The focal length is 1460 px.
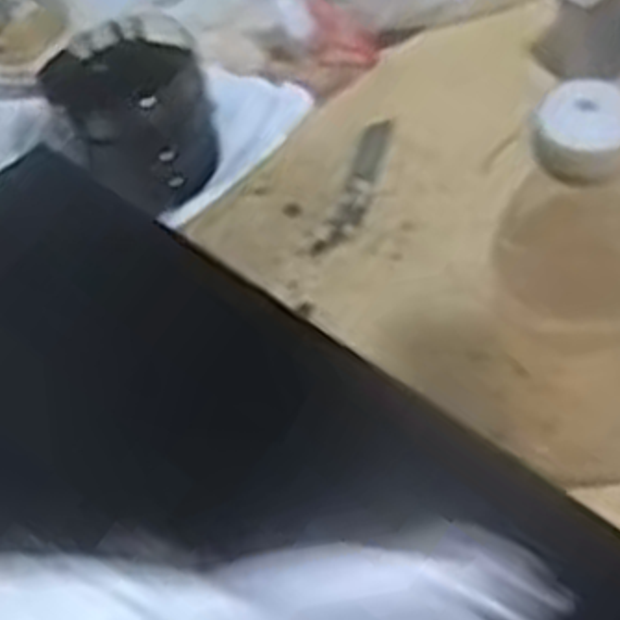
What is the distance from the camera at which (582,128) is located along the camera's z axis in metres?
0.53

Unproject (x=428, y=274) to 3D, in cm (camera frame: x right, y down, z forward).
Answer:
(6.3, -1.9, 77.9)

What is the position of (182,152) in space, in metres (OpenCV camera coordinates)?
(-0.074, -0.092, 0.853)

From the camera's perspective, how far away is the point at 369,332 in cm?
76.7

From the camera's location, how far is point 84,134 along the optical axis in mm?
843

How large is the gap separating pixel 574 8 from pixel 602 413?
31.4 centimetres

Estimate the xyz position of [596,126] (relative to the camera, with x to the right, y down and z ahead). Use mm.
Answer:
(106, -67, 530)

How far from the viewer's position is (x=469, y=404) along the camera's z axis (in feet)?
2.38

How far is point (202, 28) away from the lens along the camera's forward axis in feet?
3.33

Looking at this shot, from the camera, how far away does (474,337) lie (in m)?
0.73

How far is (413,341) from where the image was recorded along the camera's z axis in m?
0.75

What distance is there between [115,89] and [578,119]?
369 millimetres

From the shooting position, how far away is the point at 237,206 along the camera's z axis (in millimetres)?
838

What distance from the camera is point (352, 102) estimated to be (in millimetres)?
892
